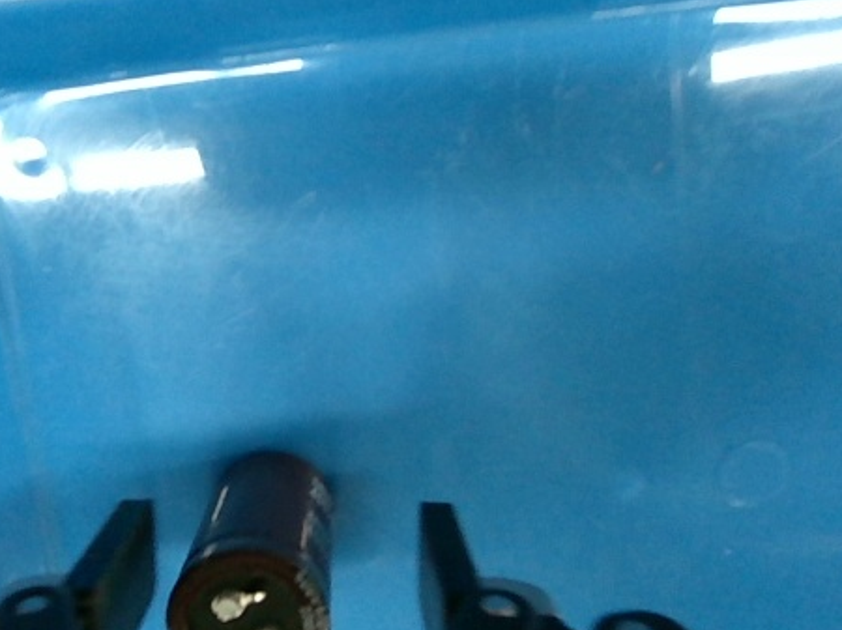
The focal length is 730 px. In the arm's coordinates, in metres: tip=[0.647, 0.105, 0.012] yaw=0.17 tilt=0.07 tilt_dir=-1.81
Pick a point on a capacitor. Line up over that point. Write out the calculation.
Capacitor: at (257, 571)
Going straight down, the gripper lands at: (284, 562)
Error right in the picture ≈ -0.001 m
Error up in the picture ≈ 0.015 m
Picture right, in the arm's axes = (cos(yaw), sin(yaw)) = (cos(0.17), sin(0.17)) = (0.986, 0.169)
Picture up, in the arm's axes = (-sin(yaw), cos(yaw)) = (-0.169, 0.986)
Move = error right * picture right + error up * picture up = -0.001 * (0.986, 0.169) + 0.015 * (-0.169, 0.986) = (-0.004, 0.015) m
New position = tip + move = (0.647, 0.105) + (-0.004, 0.015) = (0.643, 0.120) m
Distance to move = sqrt((-0.004)^2 + 0.015^2) = 0.016 m
Lined up before moving (within 0.02 m)? 0.016 < 0.02, so yes
